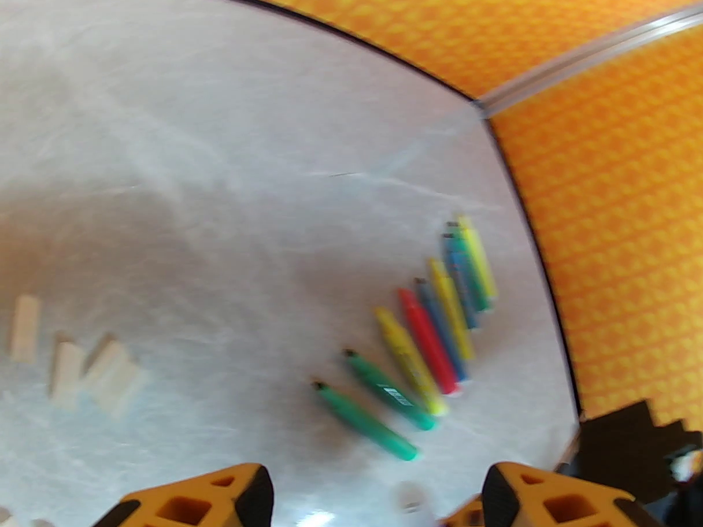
(1) Raising the minimum range of a depth filter until one of the yellow pen at pixel [469, 232] or the green pen at pixel [345, 409] is dropped, which goes first?
Solution: The green pen.
(2) If the robot must leave behind whichever item appears nearer the top of the photo, which of the yellow pen at pixel [469, 232] or the yellow marker at pixel [399, 341] does it take?
Solution: The yellow marker.
(3) From the camera's view, to which side is the gripper displaced from the yellow pen at pixel [469, 232], right or left?
Solution: Left.
(4) Do you agree or disagree: the gripper isn't to the left of the yellow pen at pixel [469, 232] in the wrist camera image.
Solution: Disagree.
(5) When rendering a z-buffer whose values increase with distance from the camera, which has the smaller value, the yellow marker at pixel [399, 341] or the yellow pen at pixel [469, 232]?
Solution: The yellow marker.
